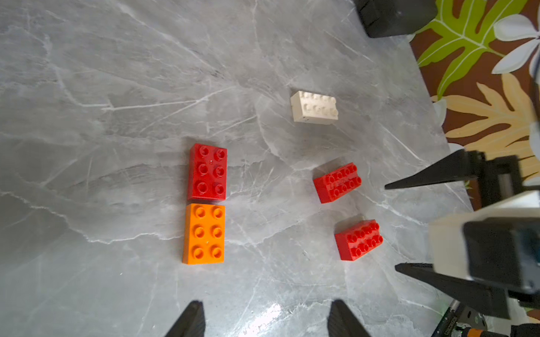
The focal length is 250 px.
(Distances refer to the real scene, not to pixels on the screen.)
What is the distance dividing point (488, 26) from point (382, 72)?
0.799 feet

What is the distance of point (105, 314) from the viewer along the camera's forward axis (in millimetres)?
183

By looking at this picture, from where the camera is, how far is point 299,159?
32.3 centimetres

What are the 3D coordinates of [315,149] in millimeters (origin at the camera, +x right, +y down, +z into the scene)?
(62, -24, 343)

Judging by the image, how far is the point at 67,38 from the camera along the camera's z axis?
0.697 ft

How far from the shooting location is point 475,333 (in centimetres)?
38.3

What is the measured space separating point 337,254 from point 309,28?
1.039ft

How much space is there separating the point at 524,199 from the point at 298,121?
0.225m

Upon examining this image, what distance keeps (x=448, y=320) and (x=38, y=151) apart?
0.579 m

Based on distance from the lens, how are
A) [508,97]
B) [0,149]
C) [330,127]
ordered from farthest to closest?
1. [508,97]
2. [330,127]
3. [0,149]

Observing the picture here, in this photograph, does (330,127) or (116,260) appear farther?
(330,127)

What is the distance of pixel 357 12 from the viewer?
0.485 m

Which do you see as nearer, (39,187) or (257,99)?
(39,187)

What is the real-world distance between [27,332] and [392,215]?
16.98 inches

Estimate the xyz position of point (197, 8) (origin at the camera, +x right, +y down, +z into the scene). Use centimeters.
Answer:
(-8.3, -17.1, 29.1)

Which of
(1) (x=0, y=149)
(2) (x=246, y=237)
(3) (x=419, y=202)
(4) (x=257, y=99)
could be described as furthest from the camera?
(3) (x=419, y=202)

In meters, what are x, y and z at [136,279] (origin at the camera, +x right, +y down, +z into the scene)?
(-0.108, 0.084, 0.199)

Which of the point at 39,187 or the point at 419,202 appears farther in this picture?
the point at 419,202

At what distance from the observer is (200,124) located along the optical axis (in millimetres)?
260

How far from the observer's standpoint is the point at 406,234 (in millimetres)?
411

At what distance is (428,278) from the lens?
0.753ft

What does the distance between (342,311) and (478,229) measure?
0.102 metres

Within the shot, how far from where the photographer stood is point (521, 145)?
0.520m
